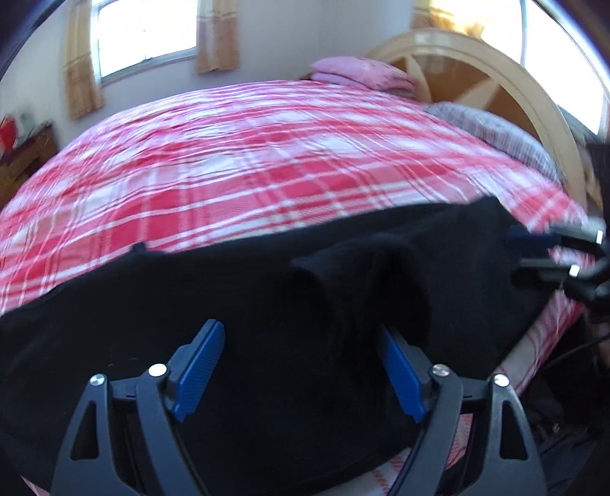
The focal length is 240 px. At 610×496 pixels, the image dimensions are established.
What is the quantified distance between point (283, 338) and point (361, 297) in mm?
44

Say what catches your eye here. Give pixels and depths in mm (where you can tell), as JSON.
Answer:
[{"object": "wooden headboard", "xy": [477, 84]}, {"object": "black pants", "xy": [267, 305], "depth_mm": 122}, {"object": "pink folded cloth", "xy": [358, 73], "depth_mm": 915}]

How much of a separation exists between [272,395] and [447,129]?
81.6 cm

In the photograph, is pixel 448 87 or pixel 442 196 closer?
pixel 442 196

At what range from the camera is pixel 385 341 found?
0.10 metres

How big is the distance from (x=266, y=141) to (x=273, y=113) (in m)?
0.19

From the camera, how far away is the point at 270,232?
0.17m

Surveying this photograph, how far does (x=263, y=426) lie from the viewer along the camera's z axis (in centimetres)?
8.7

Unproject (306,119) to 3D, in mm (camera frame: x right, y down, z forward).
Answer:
(17, -274, 396)

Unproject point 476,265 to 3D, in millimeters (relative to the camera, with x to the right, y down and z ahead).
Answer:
(138, 4, 142)

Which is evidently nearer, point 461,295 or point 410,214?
point 461,295

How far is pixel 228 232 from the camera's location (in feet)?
0.56

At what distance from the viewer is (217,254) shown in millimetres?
133

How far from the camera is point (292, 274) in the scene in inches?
5.04

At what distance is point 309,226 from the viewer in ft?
0.53

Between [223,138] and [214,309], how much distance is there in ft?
1.00

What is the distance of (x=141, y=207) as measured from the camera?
0.620ft

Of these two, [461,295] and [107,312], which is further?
[461,295]
